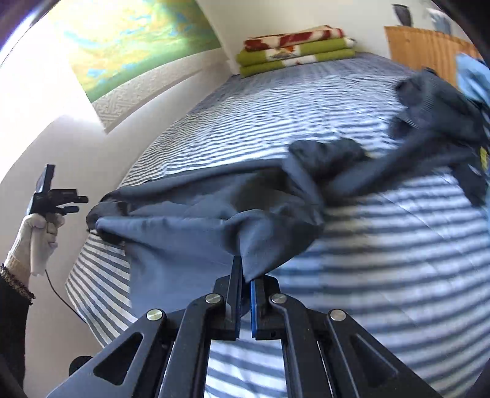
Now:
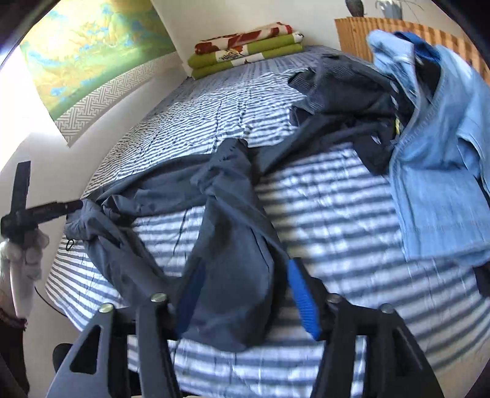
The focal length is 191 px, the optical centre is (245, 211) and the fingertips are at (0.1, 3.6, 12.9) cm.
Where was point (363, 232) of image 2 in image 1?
[471, 267]
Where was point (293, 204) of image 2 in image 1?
[417, 231]
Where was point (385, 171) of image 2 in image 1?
[480, 203]
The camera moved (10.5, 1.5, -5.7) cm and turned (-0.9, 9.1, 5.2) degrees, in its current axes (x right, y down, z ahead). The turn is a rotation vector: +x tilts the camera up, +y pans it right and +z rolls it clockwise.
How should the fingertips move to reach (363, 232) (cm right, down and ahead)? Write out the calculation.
Match in image 1: (471, 267)
Lens distortion: too large to triangulate
Estimated depth ≈ 17.4 cm
Right of the camera ≈ 12.5 cm
Down from the camera ≈ 2.2 cm
From the fingertips = (right, down, depth) − fingertips = (12.5, 2.2, 17.4) − (0.1, 3.6, 12.9) = (12.4, -1.4, 4.5) cm
Would closing now pinch that exact spot? no
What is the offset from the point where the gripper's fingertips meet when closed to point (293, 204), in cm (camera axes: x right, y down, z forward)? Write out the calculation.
Match in image 1: (417, 231)
Lens distortion: too large to triangulate
Estimated depth ≈ 22.7 cm
Right of the camera ≈ 5.9 cm
Down from the camera ≈ -0.9 cm
From the fingertips = (right, down, depth) − fingertips = (5.9, -0.9, 22.7) − (0.1, 3.6, 12.9) = (5.8, -4.5, 9.8) cm
Would closing now pinch that exact spot? no
